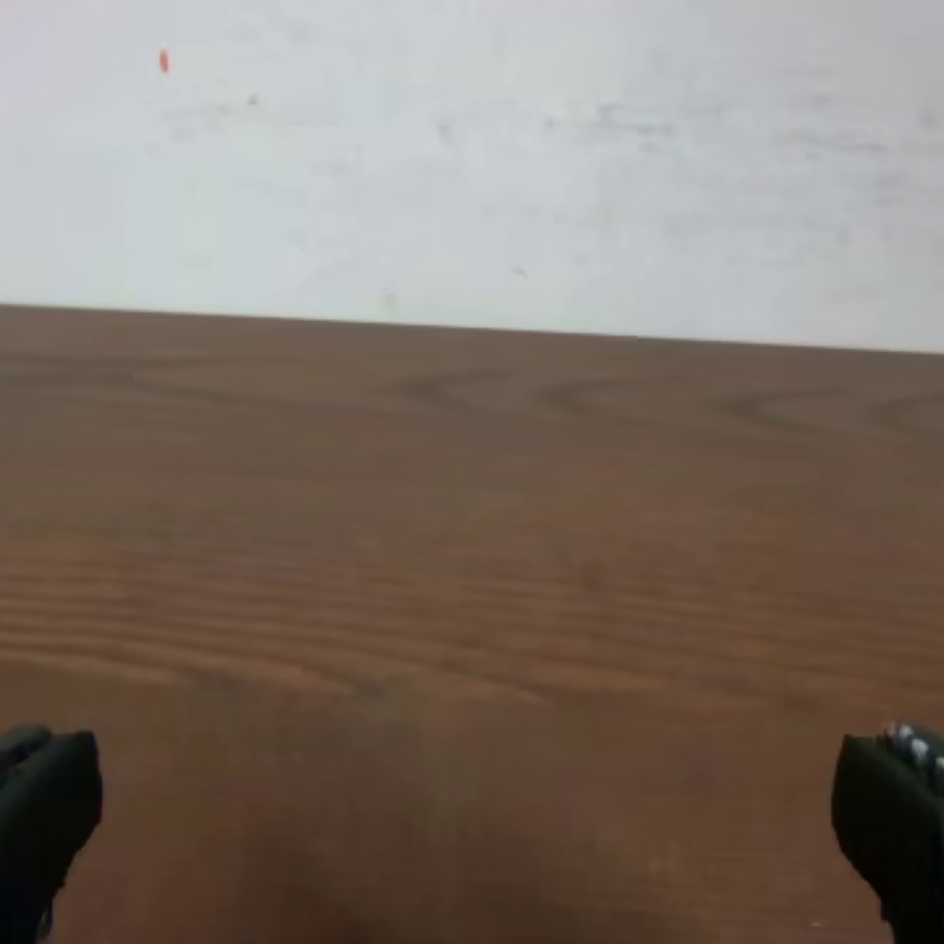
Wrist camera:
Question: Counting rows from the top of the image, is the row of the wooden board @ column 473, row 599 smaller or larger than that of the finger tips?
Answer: smaller

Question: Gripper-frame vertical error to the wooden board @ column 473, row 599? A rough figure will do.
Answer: down: 13 centimetres

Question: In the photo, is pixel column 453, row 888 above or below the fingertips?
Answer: below

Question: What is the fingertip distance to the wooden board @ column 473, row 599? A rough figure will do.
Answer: 27 centimetres

